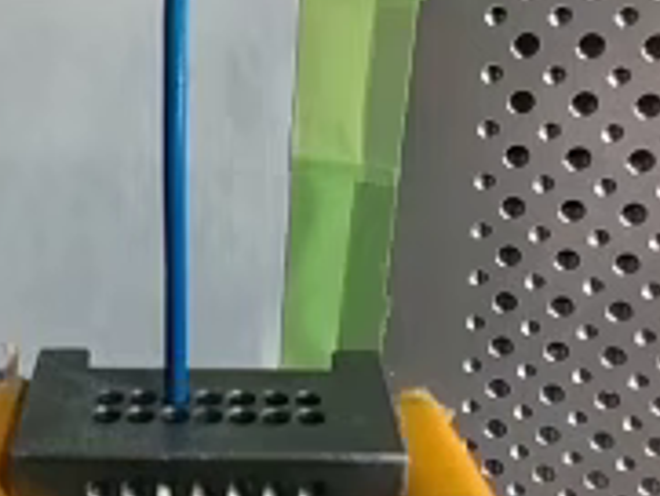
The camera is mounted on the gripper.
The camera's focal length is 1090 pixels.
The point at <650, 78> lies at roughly 376 mm from the camera.
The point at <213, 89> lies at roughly 404 mm from the camera.
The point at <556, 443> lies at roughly 454 mm from the camera.
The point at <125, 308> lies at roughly 468 mm from the camera.
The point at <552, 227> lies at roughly 408 mm from the camera.
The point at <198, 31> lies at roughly 394 mm from the camera.
